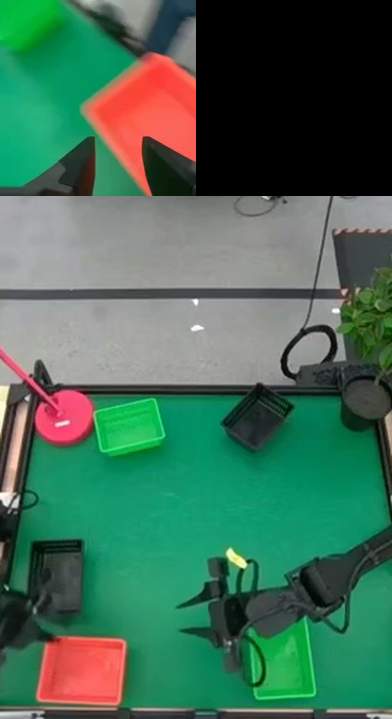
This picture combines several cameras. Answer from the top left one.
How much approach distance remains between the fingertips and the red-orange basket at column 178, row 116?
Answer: The red-orange basket at column 178, row 116: 14.9cm.
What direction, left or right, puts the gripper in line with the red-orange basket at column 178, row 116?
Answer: For the red-orange basket at column 178, row 116, it's right.
